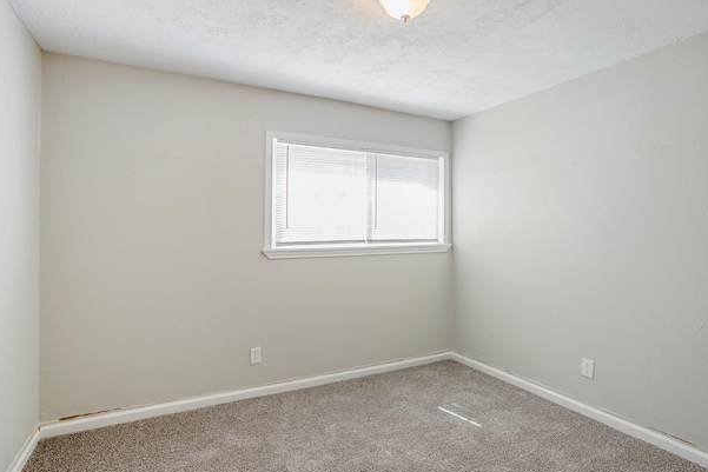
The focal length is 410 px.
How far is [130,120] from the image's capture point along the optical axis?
2.57 meters

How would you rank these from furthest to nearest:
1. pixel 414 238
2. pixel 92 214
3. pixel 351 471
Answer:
1. pixel 414 238
2. pixel 92 214
3. pixel 351 471

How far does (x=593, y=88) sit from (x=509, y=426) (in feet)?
7.38

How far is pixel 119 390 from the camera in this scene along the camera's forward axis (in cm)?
256

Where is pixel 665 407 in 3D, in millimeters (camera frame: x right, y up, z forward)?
(1779, -985, 2332)

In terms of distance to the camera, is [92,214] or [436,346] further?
[436,346]

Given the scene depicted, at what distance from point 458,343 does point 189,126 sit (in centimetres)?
291

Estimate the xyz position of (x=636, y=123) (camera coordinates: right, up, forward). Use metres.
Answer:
(1.71, 0.68, 2.48)

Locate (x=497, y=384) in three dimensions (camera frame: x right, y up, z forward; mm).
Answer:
(1141, -1180, 3234)

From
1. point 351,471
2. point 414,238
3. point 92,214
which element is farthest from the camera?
point 414,238

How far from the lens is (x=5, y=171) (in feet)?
6.15

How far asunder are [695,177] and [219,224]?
285 cm

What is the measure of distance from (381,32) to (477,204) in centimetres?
191

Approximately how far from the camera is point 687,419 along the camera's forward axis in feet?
7.33

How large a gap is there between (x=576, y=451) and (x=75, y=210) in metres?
3.21

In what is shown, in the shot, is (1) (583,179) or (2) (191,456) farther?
(1) (583,179)

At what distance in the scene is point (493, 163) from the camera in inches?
136

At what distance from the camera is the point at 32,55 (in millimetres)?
2209

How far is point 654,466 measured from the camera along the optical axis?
2.13 metres

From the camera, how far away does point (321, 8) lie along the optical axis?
1930 millimetres

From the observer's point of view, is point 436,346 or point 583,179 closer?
point 583,179

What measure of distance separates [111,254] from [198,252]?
510 mm

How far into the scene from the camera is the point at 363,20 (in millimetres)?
2041
